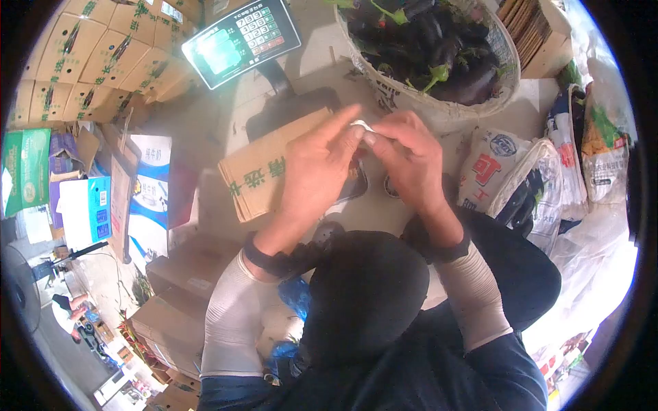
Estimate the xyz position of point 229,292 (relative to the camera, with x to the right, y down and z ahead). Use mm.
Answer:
(-126, 136, 248)

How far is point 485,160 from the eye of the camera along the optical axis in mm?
482

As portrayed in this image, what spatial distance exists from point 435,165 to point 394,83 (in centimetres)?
28.7

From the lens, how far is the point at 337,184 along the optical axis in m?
0.227

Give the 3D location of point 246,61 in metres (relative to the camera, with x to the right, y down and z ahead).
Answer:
(-0.163, -0.287, 0.370)

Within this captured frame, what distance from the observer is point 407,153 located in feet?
0.721

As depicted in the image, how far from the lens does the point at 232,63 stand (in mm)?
365

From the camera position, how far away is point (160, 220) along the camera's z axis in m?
0.499

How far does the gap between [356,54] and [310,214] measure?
0.409m

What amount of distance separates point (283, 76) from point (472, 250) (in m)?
0.652

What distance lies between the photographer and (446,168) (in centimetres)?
65.9

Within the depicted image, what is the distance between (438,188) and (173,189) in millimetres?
954

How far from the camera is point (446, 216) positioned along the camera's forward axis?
232mm

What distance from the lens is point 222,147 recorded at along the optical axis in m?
0.721

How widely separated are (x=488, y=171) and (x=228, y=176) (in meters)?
0.687

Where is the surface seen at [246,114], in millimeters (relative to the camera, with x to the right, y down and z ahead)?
(-272, -289, 696)

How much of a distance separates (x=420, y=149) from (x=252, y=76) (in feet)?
2.318

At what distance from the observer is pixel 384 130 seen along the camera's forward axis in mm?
222
